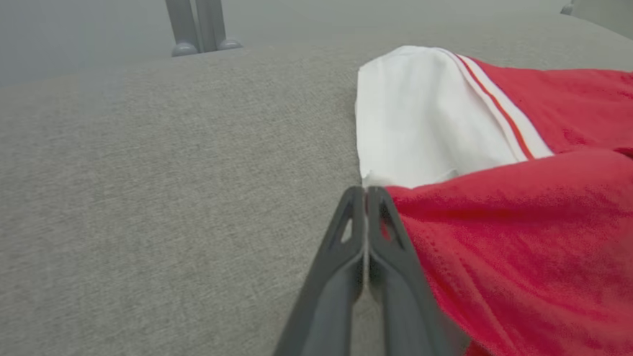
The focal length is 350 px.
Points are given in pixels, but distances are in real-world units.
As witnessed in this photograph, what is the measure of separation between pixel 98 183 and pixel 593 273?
8.59 inches

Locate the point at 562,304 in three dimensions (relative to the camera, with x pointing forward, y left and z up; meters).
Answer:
(0.108, -0.082, -0.042)

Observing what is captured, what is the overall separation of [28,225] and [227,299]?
0.329ft

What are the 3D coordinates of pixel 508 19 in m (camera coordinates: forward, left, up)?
(0.427, -0.248, 0.206)

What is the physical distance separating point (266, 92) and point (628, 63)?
390 mm

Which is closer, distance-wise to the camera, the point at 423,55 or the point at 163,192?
the point at 163,192

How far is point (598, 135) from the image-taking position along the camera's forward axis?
0.558 feet

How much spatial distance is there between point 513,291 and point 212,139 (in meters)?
0.174

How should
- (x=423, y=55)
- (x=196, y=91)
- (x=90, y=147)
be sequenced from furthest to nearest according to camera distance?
(x=196, y=91), (x=423, y=55), (x=90, y=147)

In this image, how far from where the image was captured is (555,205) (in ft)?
0.352

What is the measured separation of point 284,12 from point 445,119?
490mm

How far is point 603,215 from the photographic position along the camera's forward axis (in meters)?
0.104

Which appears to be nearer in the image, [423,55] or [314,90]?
[423,55]

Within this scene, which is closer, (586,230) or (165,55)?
(586,230)

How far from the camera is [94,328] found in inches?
5.35

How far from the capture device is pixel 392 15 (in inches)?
26.96

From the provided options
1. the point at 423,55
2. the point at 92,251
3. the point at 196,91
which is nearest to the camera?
the point at 92,251

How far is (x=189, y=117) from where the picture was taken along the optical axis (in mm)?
230

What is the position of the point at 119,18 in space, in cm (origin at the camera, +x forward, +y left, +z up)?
(51.9, 27.7, 22.6)

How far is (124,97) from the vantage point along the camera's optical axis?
24.9 cm

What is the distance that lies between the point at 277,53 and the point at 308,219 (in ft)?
0.640

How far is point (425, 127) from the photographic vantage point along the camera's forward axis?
0.672 ft

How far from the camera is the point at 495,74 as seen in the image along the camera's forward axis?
22.3 cm
